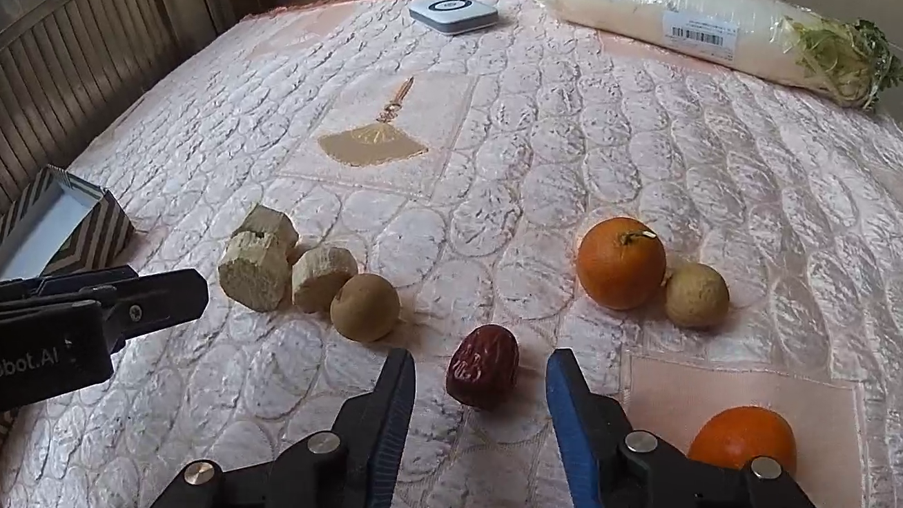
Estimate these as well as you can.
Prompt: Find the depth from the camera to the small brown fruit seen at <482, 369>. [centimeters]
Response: 12.5 centimeters

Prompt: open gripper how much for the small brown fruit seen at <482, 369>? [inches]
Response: 0.8 inches

